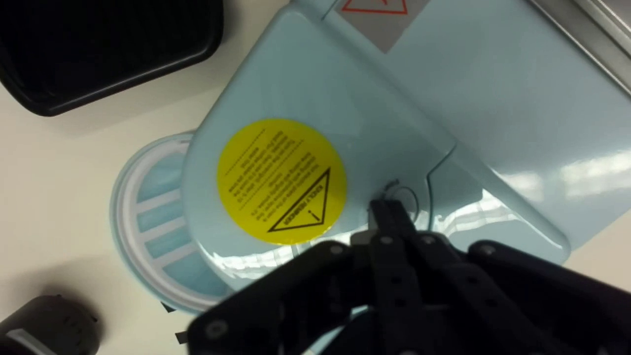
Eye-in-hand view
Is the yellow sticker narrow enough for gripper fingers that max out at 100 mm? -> Yes.
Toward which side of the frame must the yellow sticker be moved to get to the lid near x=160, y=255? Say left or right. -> Left.
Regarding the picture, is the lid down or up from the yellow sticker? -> Down.
